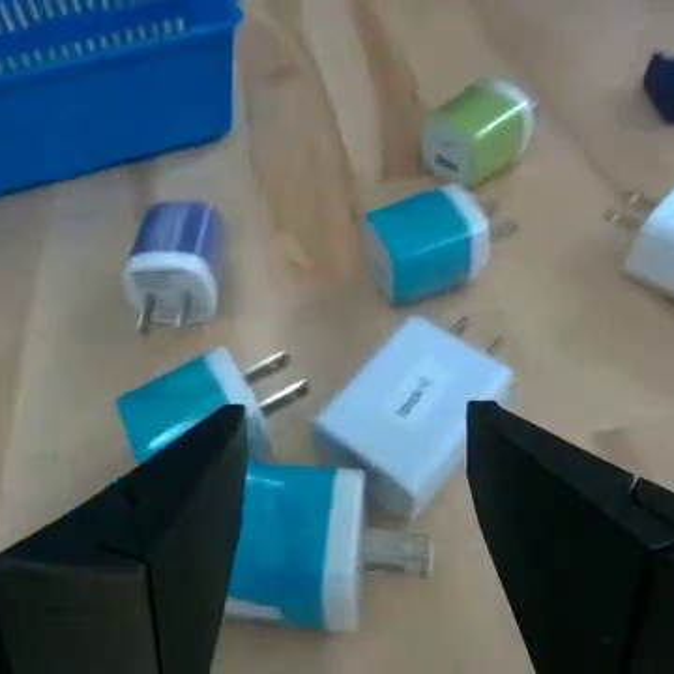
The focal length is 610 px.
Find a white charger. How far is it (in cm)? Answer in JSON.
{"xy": [412, 416], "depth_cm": 16.2}
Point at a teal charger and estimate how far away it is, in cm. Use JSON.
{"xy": [300, 543], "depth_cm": 13.9}
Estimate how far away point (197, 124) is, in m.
0.274
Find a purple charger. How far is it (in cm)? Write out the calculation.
Position in the image: (175, 259)
Endpoints: (175, 201), (175, 326)
Apparent span = 326 - 201 = 125 px
Physical span: about 4.4 cm
Distance = focal length * physical span / apparent span = 610 * 4.4 / 125 = 21.5 cm
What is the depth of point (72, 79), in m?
0.237
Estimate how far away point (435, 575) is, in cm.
16.0
